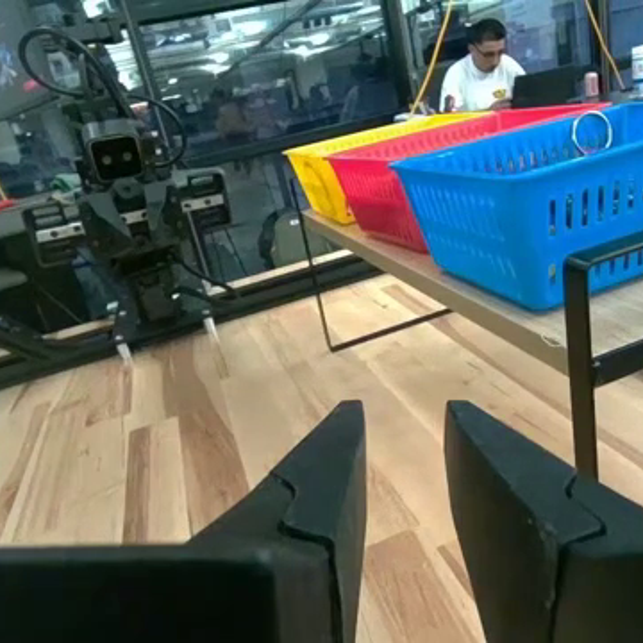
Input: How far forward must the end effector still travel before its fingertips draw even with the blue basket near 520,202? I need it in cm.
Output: 10.4 cm
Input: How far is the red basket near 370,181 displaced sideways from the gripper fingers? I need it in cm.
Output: left by 0.6 cm
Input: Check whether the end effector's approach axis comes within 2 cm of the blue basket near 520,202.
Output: no
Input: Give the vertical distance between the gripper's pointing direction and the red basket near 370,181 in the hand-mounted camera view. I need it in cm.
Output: up by 1.4 cm
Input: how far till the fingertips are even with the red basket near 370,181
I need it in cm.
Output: 26.4 cm
